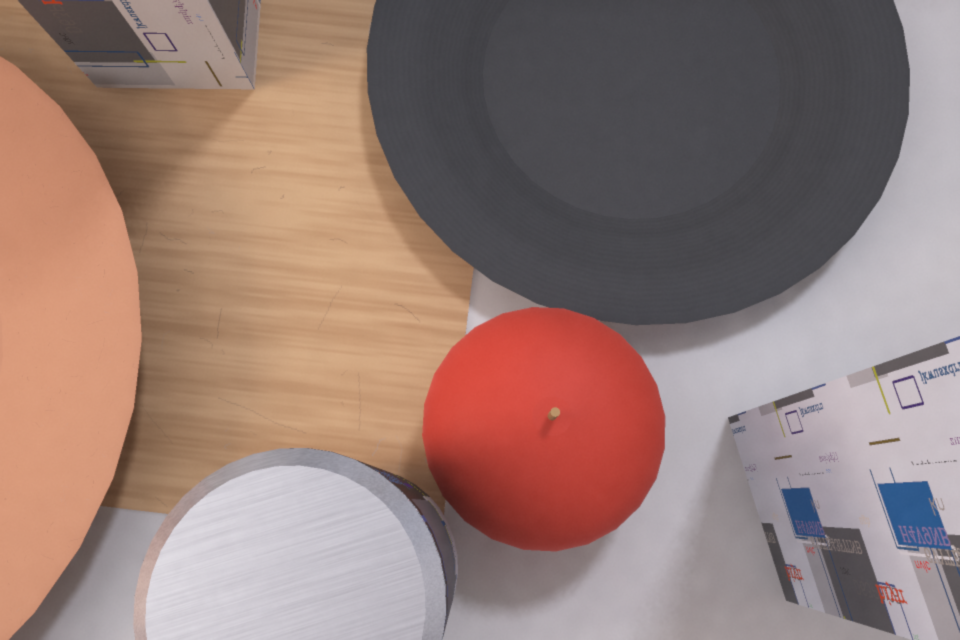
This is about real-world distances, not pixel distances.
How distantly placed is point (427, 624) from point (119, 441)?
15.2cm

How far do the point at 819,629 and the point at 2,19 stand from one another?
0.380 metres

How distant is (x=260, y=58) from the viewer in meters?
0.339

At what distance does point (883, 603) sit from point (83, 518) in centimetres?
23.8

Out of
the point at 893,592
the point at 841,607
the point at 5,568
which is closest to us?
the point at 893,592

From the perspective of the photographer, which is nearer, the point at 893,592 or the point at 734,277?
the point at 893,592

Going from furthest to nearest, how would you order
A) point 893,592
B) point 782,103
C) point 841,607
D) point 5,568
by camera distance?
point 782,103, point 5,568, point 841,607, point 893,592

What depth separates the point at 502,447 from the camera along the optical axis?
241mm

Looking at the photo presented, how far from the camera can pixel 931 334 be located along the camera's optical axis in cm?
31.8

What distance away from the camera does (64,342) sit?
0.303m

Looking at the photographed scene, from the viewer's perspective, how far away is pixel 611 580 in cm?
29.9

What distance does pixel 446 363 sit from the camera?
0.868 ft

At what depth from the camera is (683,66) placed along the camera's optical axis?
33.5 centimetres

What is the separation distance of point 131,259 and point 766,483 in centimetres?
22.7

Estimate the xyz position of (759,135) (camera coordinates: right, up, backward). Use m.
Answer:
(0.106, 0.070, -0.329)

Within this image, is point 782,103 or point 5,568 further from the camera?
point 782,103

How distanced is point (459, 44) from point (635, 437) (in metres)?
0.171

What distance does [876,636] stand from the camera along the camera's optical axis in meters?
0.296

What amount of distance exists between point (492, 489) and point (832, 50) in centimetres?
21.5

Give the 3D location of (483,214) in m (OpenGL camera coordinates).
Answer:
(0.001, 0.038, -0.313)

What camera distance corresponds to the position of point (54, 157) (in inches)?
12.19

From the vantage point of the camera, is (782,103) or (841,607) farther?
(782,103)

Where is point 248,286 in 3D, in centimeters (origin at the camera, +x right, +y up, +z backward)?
(-8.5, 1.2, -32.0)
